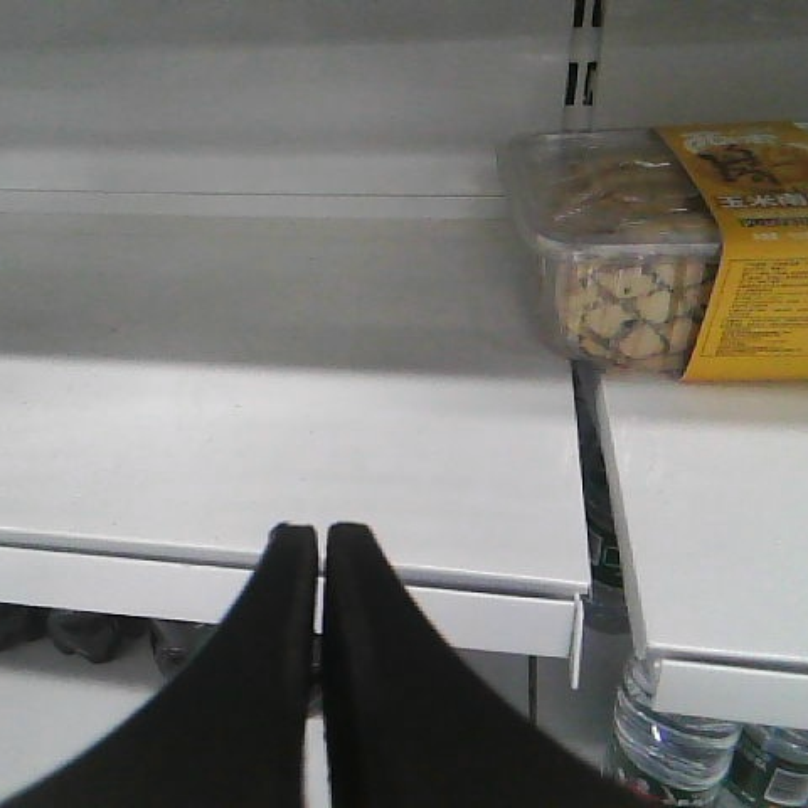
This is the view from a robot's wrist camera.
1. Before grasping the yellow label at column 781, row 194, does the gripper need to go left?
No.
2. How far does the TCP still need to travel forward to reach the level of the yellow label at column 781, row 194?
~0.285 meters.
